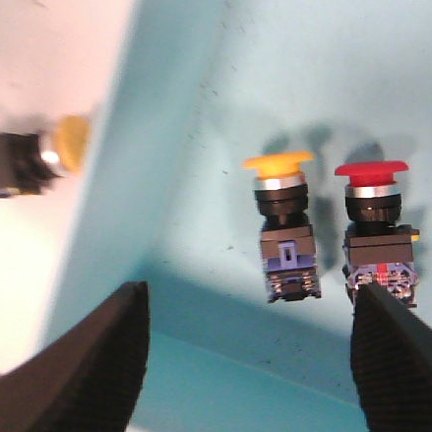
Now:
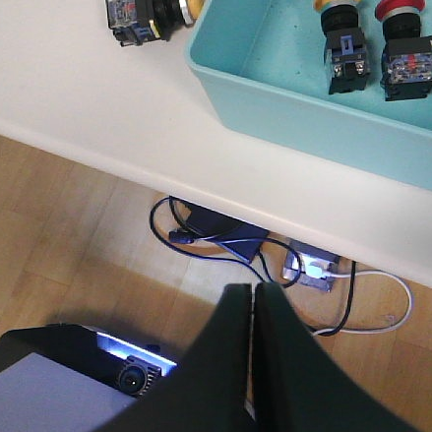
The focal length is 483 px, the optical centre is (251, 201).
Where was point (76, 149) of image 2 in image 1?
out of view
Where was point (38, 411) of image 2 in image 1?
out of view
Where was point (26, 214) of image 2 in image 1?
out of view
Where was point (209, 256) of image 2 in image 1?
hidden
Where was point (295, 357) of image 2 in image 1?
on the gripper
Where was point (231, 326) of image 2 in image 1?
on the gripper
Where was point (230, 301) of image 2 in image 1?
on the gripper
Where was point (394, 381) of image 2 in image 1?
hidden
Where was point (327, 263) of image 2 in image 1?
hidden
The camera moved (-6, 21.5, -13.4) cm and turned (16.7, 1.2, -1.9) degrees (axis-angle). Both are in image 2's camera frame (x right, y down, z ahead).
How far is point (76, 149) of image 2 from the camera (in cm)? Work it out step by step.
Match in image 1: out of view, so can't triangulate
Depth by eye ≈ 40.1 cm
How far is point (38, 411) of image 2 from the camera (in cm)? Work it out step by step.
Match in image 1: out of view, so can't triangulate
Depth by eye ≈ 65.0 cm
